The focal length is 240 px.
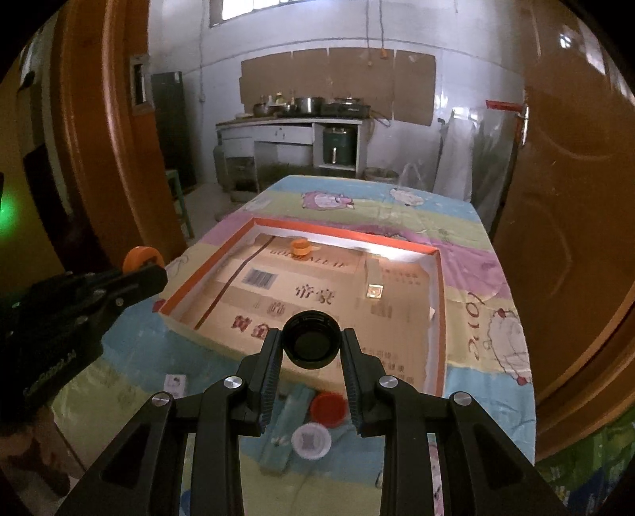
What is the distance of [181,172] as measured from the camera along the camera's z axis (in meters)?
2.359

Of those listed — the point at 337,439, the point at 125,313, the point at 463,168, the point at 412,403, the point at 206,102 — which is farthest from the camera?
the point at 206,102

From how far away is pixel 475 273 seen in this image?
0.324m

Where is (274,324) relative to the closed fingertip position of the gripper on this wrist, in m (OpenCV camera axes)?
(-0.043, 0.021, 0.134)

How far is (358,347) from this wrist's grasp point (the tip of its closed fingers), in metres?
0.033

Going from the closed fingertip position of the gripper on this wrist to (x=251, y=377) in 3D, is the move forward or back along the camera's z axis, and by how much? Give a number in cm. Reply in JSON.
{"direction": "back", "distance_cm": 4.5}

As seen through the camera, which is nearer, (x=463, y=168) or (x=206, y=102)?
(x=463, y=168)

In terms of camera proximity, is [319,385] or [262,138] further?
[262,138]

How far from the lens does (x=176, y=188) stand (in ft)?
4.681

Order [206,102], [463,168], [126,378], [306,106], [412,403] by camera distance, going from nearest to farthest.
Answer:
[412,403], [126,378], [463,168], [306,106], [206,102]

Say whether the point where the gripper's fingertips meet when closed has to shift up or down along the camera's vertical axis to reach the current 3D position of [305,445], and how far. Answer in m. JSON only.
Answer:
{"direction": "down", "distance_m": 0.099}

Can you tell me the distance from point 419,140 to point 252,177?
1.459m

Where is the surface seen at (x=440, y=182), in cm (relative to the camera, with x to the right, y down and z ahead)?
(77.8, -54.6, 128.1)

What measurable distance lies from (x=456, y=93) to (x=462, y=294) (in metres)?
2.036

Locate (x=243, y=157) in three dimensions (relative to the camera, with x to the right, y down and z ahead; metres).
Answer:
(-0.588, -0.981, 1.876)

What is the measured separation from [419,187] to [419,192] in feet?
2.528

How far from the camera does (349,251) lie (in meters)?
0.364

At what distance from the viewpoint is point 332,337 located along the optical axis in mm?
124

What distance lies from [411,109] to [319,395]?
213.5cm

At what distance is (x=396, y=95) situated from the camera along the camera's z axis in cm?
152.9

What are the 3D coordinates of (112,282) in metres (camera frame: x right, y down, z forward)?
(-0.110, 0.006, 0.101)

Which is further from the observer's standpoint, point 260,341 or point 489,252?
point 489,252

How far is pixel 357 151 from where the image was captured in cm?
152.3

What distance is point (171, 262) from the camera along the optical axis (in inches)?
14.03

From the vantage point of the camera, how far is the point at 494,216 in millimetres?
989

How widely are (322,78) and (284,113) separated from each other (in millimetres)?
593

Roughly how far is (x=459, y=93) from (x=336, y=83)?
3.437ft
